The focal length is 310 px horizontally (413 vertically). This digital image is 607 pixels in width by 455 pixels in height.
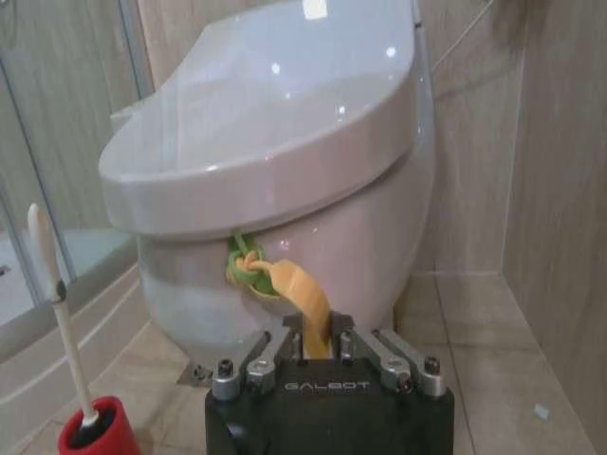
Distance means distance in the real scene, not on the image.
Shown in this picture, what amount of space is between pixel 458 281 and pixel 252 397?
34.75 inches

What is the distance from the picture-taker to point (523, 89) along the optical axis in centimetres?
73.7

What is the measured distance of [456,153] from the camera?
0.816 metres

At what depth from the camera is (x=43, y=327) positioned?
2.452ft

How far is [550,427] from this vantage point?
0.533m

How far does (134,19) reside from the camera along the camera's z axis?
93.4cm

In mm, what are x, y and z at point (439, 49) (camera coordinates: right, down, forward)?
(347, -349, 774)

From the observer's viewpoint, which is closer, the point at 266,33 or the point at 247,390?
the point at 247,390

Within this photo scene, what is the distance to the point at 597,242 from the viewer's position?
482mm

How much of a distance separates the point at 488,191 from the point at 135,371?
99.6 cm

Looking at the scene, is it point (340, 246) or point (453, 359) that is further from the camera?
point (453, 359)

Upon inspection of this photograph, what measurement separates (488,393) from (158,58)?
3.656 ft

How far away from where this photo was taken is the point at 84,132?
2.792 feet

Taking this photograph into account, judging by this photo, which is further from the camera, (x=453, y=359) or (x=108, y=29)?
(x=108, y=29)

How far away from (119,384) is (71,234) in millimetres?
344

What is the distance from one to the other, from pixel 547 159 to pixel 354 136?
620 mm

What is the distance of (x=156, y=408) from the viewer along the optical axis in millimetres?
679

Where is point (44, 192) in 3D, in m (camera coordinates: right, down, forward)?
(-0.646, -0.071, 0.749)

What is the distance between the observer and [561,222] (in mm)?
581

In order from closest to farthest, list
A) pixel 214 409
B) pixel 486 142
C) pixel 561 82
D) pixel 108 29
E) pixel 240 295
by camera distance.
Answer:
pixel 214 409 → pixel 240 295 → pixel 561 82 → pixel 486 142 → pixel 108 29

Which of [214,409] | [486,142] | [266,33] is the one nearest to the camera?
[214,409]

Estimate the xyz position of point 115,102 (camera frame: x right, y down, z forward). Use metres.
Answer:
(-0.586, -0.299, 0.938)

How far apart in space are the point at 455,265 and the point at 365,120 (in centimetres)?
76.9
